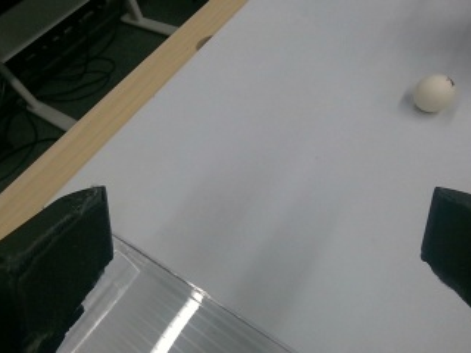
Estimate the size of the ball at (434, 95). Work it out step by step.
Real size ~ 4.1 cm
Edges: (425, 76), (442, 110)
Apparent size = sqrt((442 - 425)**2 + (110 - 76)**2) = 38 px
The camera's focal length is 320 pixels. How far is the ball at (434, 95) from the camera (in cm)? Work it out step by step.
Distance = focal length * real size / apparent size = 320 * 4.1 / 38 = 34.5 cm
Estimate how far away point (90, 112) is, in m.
0.501
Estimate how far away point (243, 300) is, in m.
0.288
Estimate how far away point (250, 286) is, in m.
0.295
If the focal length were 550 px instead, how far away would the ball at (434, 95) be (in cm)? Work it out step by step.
Distance = focal length * real size / apparent size = 550 * 4.1 / 38 = 59.3 cm
